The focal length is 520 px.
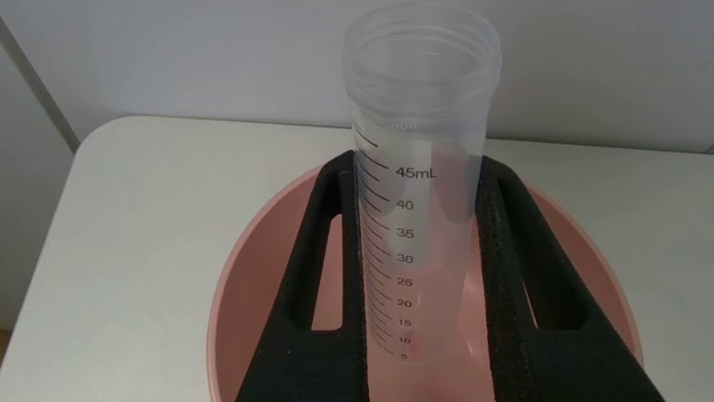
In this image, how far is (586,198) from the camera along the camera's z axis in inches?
11.86

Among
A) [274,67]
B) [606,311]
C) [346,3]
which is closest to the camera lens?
[606,311]

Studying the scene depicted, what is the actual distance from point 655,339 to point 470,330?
102 millimetres

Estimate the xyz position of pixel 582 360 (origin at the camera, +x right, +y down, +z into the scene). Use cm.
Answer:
(3.2, 2.2, 7.2)

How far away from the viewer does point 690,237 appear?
294mm

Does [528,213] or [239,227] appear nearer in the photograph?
[528,213]

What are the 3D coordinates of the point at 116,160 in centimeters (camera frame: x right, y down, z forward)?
(-13.2, -2.3, 28.7)

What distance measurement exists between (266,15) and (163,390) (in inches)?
6.88

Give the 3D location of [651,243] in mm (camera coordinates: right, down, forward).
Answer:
(169, 24, 290)

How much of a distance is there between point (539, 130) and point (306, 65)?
148mm

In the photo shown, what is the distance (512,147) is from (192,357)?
21.3 centimetres

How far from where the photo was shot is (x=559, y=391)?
0.07 meters

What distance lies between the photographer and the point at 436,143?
10.3 cm

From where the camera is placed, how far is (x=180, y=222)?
0.892 ft

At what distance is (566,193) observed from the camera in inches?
11.90

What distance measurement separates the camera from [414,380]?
0.24m

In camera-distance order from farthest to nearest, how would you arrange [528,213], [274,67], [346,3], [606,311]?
[274,67], [346,3], [606,311], [528,213]

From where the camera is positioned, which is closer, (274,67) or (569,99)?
(274,67)

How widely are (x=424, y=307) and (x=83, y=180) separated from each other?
0.22 m

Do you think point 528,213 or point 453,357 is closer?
point 528,213

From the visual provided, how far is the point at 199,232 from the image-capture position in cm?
27.0

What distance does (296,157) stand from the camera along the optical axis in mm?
295

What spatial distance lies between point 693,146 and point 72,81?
37.3 cm
